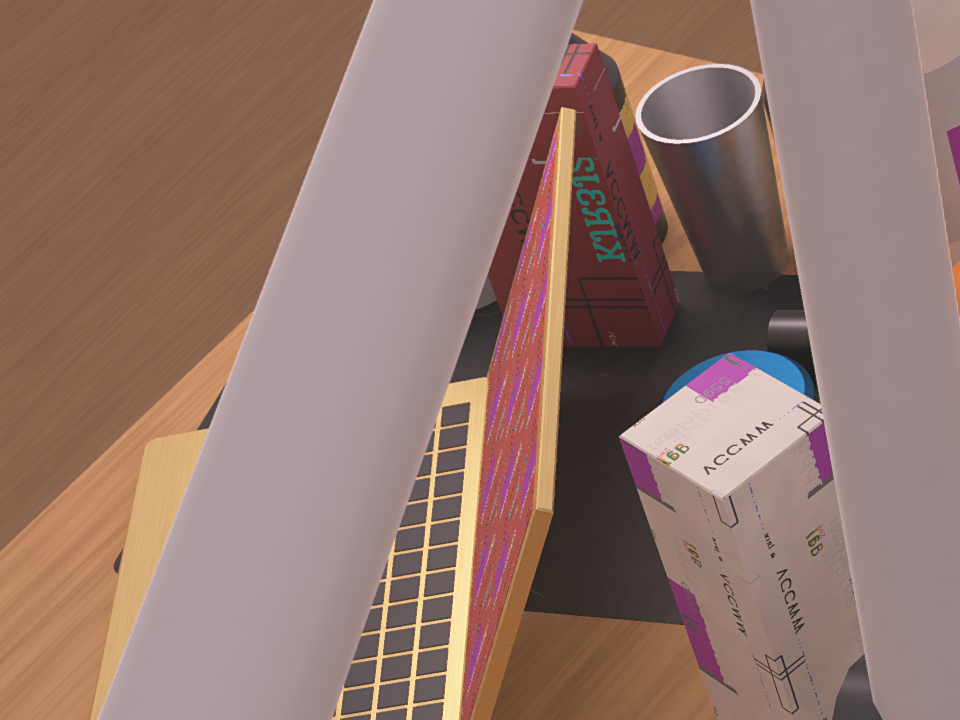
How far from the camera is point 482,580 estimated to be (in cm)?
164.0

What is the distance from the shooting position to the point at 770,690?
1497 millimetres

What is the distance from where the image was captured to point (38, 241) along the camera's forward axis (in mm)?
3377

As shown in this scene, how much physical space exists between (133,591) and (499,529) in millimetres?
261

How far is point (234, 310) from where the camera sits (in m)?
3.189

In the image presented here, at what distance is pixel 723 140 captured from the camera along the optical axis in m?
1.765

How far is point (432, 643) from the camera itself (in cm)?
167.5

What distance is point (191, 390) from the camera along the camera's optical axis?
6.292ft

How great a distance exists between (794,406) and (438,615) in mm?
313

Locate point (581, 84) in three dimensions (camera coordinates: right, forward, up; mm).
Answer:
(53, 1722, 143)

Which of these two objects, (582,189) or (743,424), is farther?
(582,189)

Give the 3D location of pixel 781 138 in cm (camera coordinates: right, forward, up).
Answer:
(11.4, 124.7, 8.4)

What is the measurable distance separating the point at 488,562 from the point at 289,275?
0.717 meters

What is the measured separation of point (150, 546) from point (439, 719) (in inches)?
9.60

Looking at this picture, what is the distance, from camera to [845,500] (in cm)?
132.1

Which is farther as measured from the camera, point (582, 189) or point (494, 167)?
point (582, 189)

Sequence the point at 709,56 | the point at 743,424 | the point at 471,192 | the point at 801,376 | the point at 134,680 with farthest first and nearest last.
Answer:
the point at 709,56 → the point at 801,376 → the point at 743,424 → the point at 471,192 → the point at 134,680
